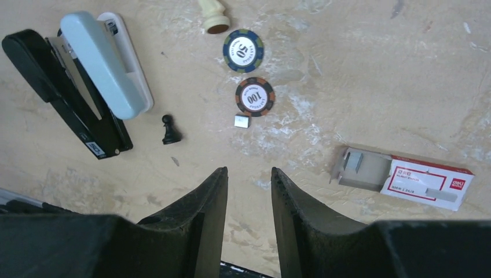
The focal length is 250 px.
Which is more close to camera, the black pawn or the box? box
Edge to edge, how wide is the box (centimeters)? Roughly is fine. 4
